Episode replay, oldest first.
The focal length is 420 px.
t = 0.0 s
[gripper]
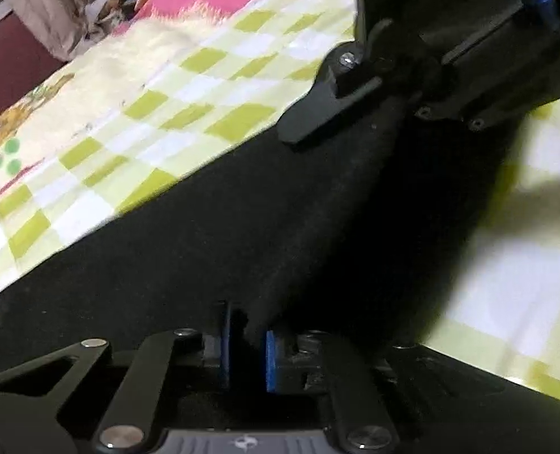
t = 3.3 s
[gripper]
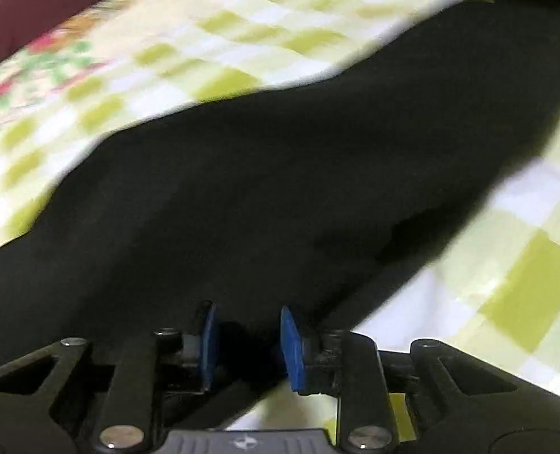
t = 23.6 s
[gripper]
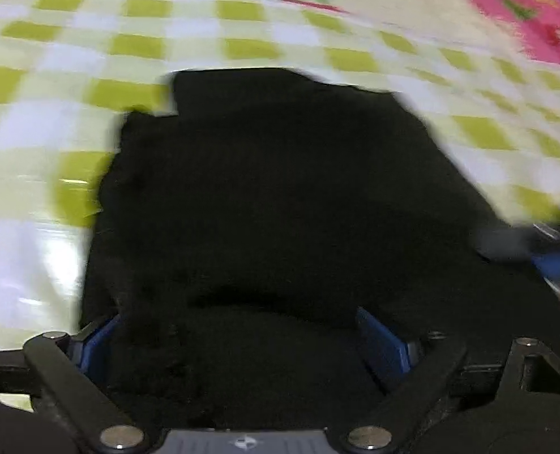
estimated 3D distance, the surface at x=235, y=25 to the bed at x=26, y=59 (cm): 22.5
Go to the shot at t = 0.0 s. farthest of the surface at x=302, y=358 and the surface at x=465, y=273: surface at x=465, y=273
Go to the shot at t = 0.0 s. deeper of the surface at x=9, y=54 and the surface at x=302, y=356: surface at x=9, y=54
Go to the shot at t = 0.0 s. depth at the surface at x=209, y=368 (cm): 9.4
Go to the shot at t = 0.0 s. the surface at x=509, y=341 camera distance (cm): 15.3
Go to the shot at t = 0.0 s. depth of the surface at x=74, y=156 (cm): 48.5
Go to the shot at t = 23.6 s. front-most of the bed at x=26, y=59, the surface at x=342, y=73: bed at x=26, y=59
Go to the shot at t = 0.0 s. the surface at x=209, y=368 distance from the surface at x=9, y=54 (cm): 202.5
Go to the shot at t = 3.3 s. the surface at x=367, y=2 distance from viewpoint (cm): 47.2
